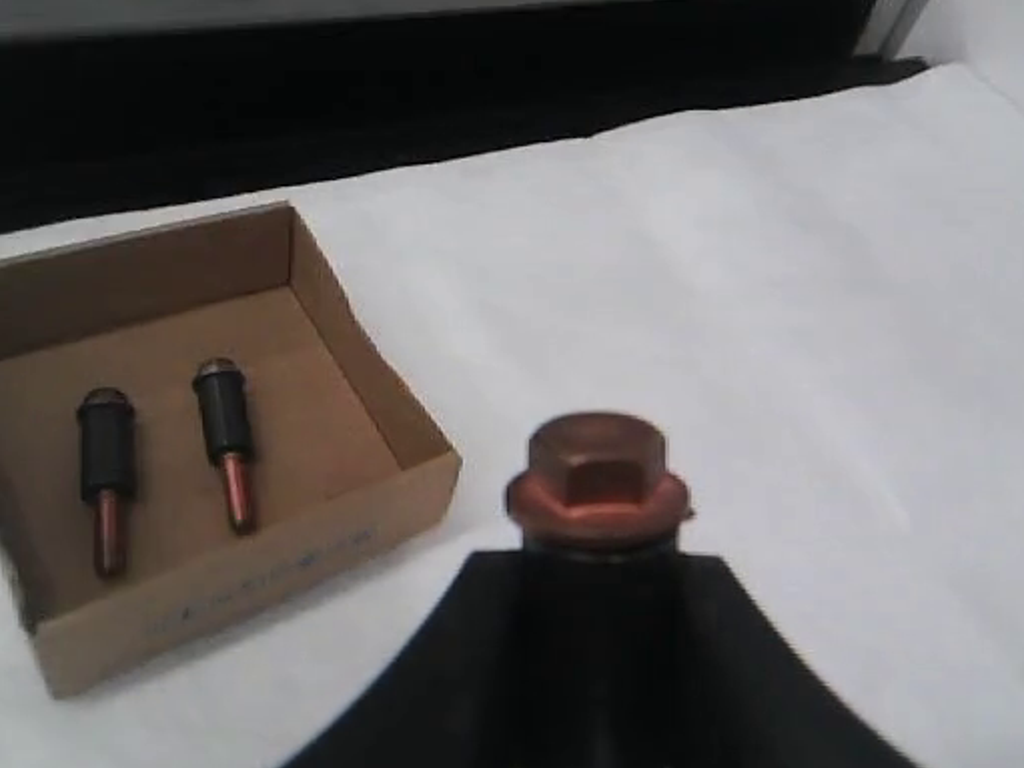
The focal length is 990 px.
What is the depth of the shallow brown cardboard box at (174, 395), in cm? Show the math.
True span ~ 17.3 cm
Edges: (106, 242), (268, 604)
Span in pixels = sqrt((268 - 106)**2 + (604 - 242)**2) = 397 px
Depth = focal length * true span / span in pixels = 990 * 17.3 / 397 = 43.1 cm
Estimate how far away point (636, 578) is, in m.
0.10
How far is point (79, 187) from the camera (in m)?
0.51
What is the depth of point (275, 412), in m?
0.46
